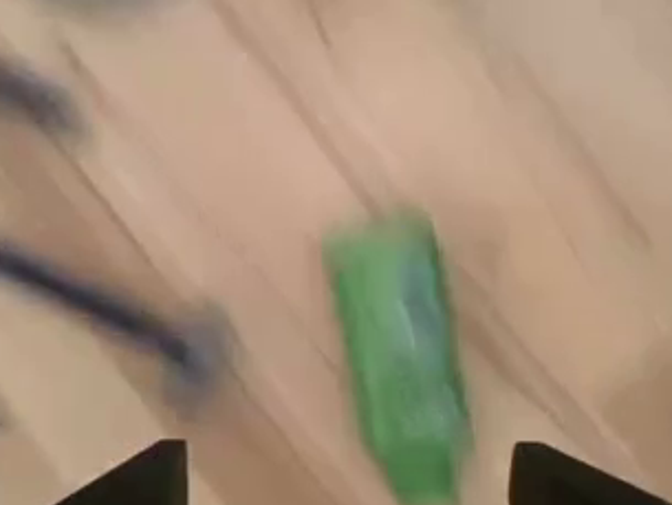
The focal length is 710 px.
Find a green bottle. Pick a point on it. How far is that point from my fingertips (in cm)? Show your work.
Where the fingertips would meet: pixel (352, 470), depth ≈ 10.9 cm
Green bottle: pixel (382, 256), depth ≈ 25.2 cm
Ahead = object depth − fingertip depth = 25.2 − 10.9 = 14.3 cm
Right of the fingertips ≈ 2.5 cm
Down from the fingertips ≈ -5.1 cm
Distance = √(ahead² + right² + down²) = √(14.3² + 2.5² + (-5.1)²) = 15.4 cm
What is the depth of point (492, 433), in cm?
26.1
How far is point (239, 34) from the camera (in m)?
0.259
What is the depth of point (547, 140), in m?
0.254
